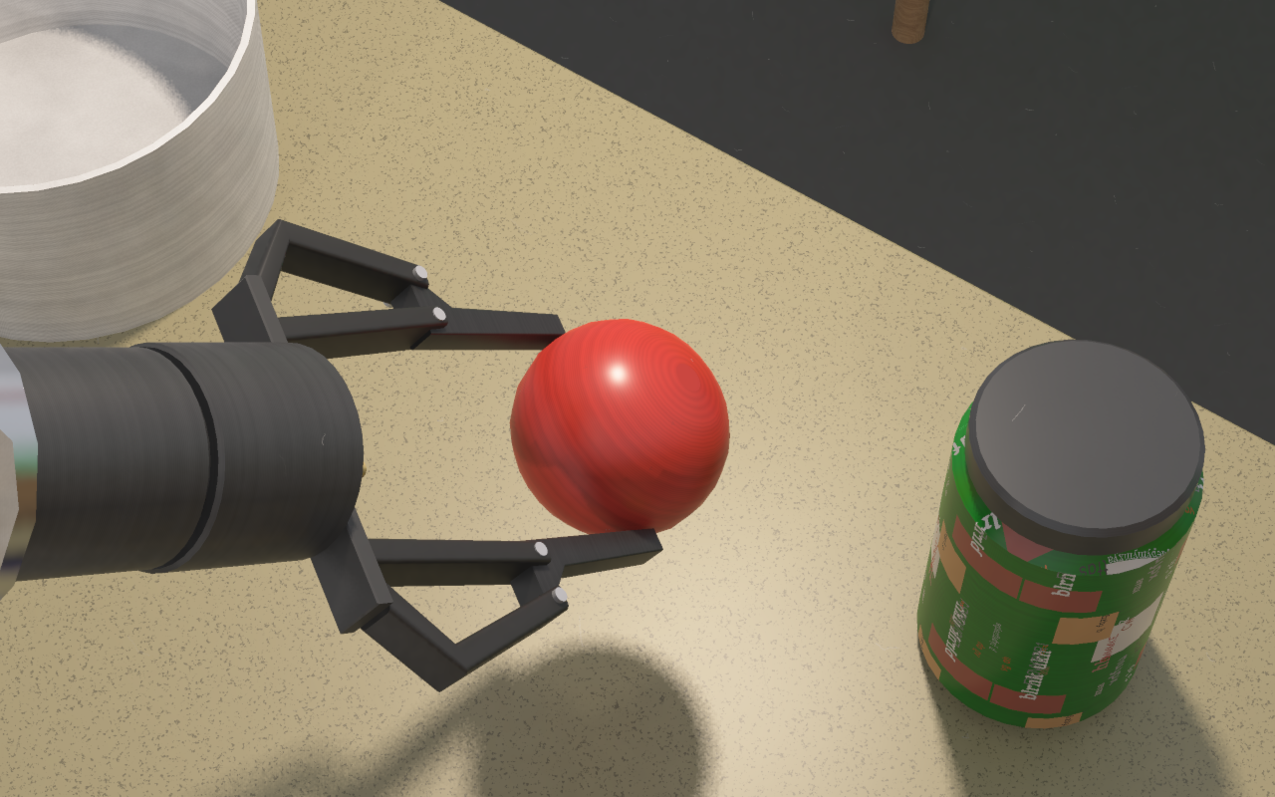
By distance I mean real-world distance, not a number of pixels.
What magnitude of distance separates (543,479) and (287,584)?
163mm

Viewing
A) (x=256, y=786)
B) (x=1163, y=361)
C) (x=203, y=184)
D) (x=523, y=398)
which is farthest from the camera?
(x=1163, y=361)

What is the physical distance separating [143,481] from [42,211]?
0.969 ft

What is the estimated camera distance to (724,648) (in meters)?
0.843

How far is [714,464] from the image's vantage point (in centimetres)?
73.9

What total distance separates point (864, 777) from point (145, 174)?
0.334m

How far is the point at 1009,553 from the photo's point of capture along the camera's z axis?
2.409ft

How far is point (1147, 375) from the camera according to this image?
0.747m

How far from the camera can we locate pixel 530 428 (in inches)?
28.81

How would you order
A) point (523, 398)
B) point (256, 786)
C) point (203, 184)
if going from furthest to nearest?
point (203, 184)
point (256, 786)
point (523, 398)

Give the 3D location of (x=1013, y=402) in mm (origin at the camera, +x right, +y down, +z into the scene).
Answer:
(118, 1, 741)

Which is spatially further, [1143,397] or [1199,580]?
[1199,580]

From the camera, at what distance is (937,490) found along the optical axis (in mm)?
880

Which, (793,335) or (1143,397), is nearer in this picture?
(1143,397)

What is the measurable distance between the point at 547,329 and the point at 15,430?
9.66 inches

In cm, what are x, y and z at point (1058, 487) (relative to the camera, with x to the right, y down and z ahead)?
(12.9, 2.7, 72.4)

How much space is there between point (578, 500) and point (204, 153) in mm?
235

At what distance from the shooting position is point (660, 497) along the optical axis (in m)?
0.728

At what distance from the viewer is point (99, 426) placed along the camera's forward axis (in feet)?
1.870

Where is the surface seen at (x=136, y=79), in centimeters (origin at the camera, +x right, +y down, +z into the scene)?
(-20.9, -13.3, 98.4)

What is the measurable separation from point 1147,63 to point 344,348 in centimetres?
142.8

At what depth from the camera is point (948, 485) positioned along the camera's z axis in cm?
75.9
